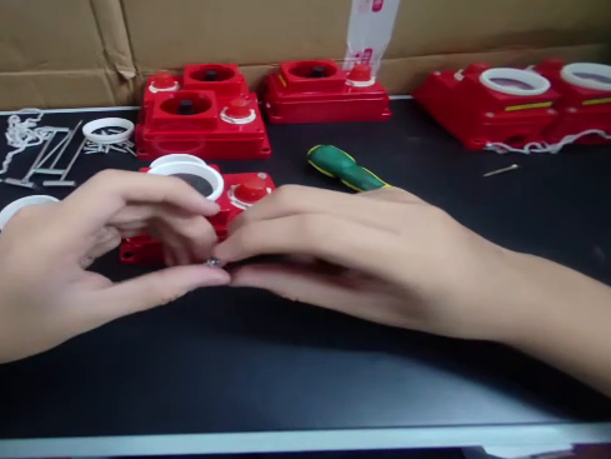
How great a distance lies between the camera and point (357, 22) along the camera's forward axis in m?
0.379

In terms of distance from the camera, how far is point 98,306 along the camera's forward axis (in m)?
0.161

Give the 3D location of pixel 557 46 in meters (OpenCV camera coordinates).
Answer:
(0.262, -0.262, 0.472)

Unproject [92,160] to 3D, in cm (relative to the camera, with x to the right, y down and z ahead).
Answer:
(-20.0, -8.2, 33.1)

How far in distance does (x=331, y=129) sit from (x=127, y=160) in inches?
8.86

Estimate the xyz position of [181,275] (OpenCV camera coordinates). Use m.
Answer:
(-0.055, 0.028, 0.176)

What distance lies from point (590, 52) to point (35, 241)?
596 millimetres

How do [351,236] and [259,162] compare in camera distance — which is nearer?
[351,236]

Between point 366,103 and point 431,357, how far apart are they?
296 millimetres

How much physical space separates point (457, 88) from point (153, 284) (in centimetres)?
40.1

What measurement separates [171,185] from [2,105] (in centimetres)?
38.4

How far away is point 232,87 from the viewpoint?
1.166 feet

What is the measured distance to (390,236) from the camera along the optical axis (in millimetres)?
162

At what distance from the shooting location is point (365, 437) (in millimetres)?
258

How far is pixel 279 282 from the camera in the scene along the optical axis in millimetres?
197

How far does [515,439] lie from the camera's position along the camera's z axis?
0.952 feet

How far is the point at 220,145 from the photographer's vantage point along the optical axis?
0.345 metres

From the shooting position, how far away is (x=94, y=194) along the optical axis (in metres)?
0.134

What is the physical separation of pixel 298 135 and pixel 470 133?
158 millimetres
